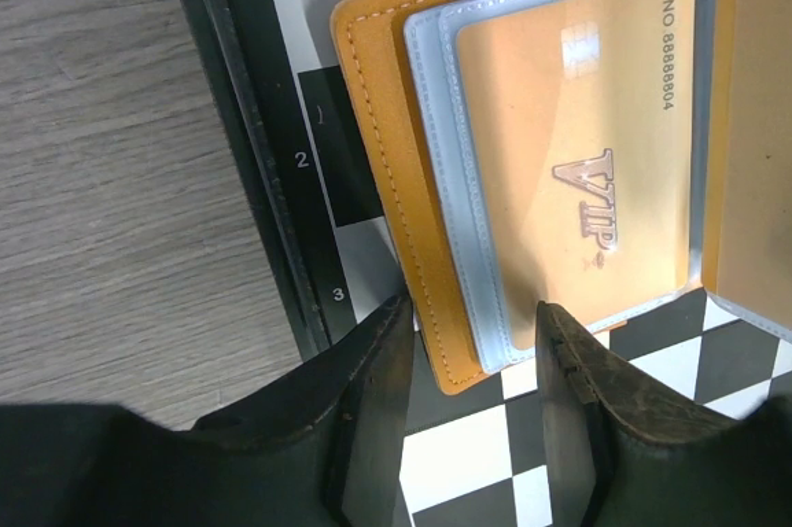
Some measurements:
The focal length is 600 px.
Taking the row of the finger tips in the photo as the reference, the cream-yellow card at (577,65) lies above it.
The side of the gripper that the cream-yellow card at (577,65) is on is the right.
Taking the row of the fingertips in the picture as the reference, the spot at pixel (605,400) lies below it.
